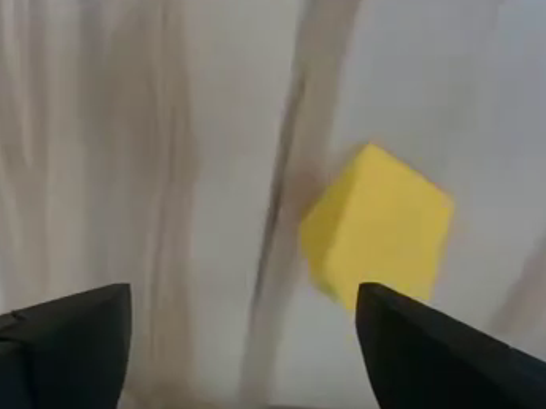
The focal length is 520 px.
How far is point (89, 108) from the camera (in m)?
0.133
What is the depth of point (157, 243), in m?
0.153
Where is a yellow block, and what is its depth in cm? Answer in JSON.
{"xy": [375, 224], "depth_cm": 13.0}
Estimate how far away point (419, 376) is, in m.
0.080
